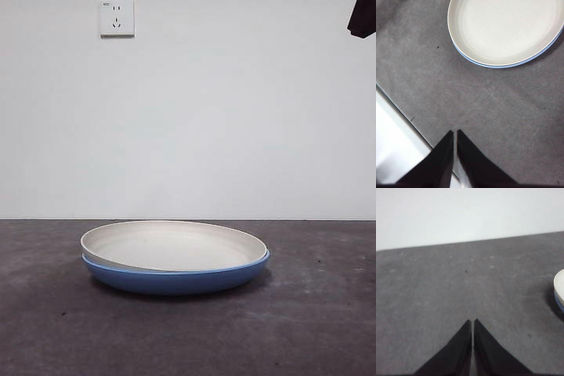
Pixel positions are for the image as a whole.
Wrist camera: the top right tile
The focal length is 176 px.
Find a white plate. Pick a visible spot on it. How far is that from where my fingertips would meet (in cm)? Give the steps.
Where the fingertips would meet: at (455, 135), depth ≈ 12.3 cm
White plate: at (506, 27), depth ≈ 32.3 cm
Ahead = object depth − fingertip depth = 32.3 − 12.3 = 20.0 cm
Right of the fingertips ≈ 9.4 cm
Down from the fingertips ≈ -15.0 cm
Distance = √(ahead² + right² + down²) = √(20.0² + 9.4² + (-15.0)²) = 26.7 cm
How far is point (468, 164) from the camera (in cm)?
7.8
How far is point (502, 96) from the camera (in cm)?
30.7
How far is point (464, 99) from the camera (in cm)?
33.0
